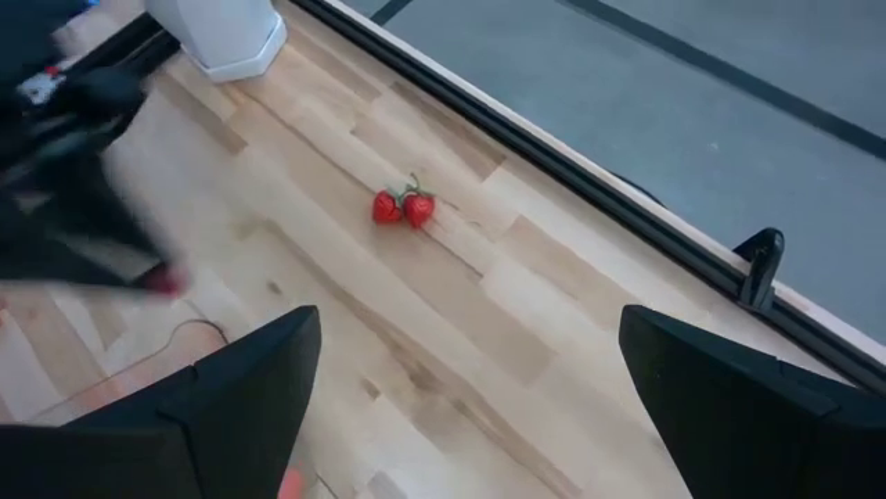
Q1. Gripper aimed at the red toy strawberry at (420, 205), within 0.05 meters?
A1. no

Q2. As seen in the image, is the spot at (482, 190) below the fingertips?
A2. no

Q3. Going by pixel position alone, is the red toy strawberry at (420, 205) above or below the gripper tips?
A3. above

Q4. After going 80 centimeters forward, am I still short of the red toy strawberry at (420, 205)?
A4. no

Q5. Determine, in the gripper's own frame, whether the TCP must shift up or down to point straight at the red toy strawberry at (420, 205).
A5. down

